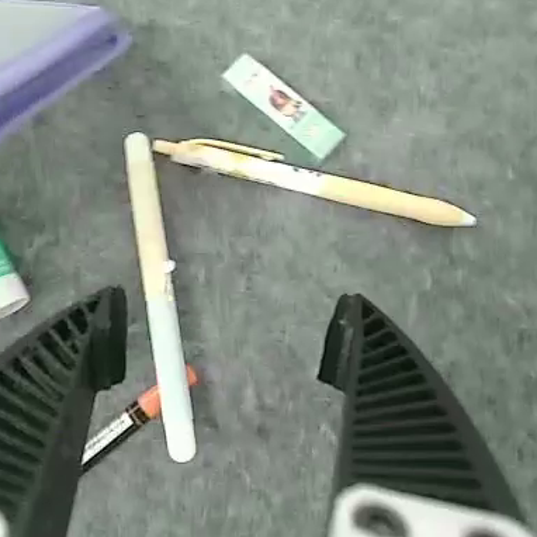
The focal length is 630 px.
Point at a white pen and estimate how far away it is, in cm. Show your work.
Position in the image: (231, 159)
Edge pixels: (156, 140), (475, 219)
Size in pixels = sqrt((475 - 156)^2 + (219 - 140)^2) = 329 px
Actual size ≈ 14.3 cm
Distance from the camera = focal length * actual size / size in pixels = 630 * 14.3 / 329 = 27.4 cm
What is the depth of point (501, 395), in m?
0.259
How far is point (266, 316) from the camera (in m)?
0.272
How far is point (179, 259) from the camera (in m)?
0.280
